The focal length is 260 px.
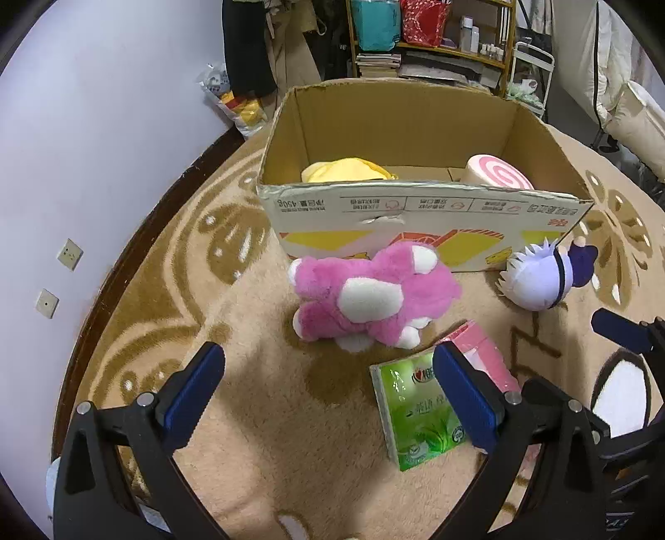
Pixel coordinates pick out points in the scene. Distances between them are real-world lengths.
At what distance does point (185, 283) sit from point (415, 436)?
0.255 m

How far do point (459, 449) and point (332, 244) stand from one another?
0.184 metres

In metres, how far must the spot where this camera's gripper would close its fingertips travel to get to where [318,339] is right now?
0.066

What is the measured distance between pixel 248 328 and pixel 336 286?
0.092 metres

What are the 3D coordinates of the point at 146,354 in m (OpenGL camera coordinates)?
(-0.191, -0.087, -0.209)

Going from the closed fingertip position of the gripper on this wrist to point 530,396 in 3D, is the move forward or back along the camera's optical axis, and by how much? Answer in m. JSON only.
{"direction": "back", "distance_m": 0.052}

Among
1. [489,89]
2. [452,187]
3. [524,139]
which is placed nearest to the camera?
[452,187]

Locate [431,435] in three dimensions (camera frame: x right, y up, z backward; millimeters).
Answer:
(63, -102, -125)

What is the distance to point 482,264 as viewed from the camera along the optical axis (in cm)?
19.7

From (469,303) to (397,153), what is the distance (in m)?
0.177

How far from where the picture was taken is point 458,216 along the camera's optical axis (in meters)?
0.141

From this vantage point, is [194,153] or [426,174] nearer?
[426,174]

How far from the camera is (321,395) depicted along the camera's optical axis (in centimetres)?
17.2

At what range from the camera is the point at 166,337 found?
0.713 feet

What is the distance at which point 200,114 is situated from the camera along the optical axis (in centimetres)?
89.6

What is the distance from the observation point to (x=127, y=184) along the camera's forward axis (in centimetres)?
71.8

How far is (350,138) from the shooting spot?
0.245 meters

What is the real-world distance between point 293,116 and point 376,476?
0.306m

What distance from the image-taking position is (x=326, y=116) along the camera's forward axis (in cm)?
22.0

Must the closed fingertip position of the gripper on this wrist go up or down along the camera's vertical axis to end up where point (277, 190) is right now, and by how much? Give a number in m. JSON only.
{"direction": "up", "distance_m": 0.076}

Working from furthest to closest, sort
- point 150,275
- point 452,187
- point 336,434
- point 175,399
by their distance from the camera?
point 150,275 > point 336,434 > point 452,187 > point 175,399

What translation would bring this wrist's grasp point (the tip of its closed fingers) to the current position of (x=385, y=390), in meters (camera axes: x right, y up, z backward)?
(0.034, -0.036, -0.007)

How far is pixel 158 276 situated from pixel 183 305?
0.060 m

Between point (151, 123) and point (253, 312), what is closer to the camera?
point (253, 312)

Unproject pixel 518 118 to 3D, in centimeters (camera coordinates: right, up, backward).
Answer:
(20.2, 16.3, -17.9)

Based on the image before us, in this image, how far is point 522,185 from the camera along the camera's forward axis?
0.593 ft

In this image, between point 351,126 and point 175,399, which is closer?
point 175,399
